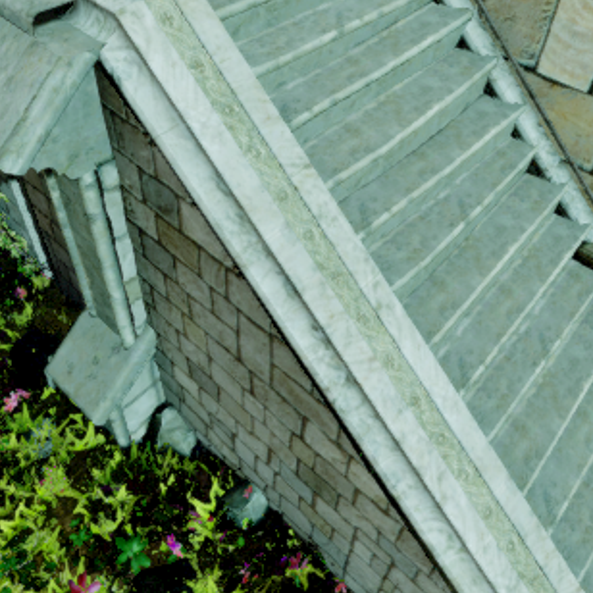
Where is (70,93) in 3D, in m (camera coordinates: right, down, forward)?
(-1.09, -0.99, 2.92)

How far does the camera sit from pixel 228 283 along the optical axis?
3329 millimetres

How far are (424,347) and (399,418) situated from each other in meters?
0.42

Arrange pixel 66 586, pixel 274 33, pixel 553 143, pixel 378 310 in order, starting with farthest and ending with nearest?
pixel 66 586 → pixel 553 143 → pixel 274 33 → pixel 378 310

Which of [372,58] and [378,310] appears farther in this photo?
[372,58]

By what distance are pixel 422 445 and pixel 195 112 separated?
2.07 meters

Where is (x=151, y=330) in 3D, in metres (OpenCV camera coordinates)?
(-1.07, 0.22, 4.67)

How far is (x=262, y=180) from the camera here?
3.09 m

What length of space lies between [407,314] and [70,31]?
2.27 meters

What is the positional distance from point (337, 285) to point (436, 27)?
7.00 feet

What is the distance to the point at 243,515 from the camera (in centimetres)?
498

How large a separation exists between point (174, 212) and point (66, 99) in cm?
77

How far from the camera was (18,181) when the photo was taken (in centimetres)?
590

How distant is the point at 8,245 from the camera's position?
677 cm

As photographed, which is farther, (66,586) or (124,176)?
(66,586)

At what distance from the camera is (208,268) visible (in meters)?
3.38

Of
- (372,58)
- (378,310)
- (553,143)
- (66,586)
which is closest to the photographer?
(378,310)

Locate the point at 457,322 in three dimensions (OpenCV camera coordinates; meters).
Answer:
(1.03, 0.14, 3.92)

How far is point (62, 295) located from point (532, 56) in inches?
208

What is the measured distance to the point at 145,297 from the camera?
173 inches

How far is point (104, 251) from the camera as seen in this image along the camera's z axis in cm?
387

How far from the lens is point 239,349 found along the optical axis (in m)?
3.73

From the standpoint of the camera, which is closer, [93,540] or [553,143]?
[553,143]
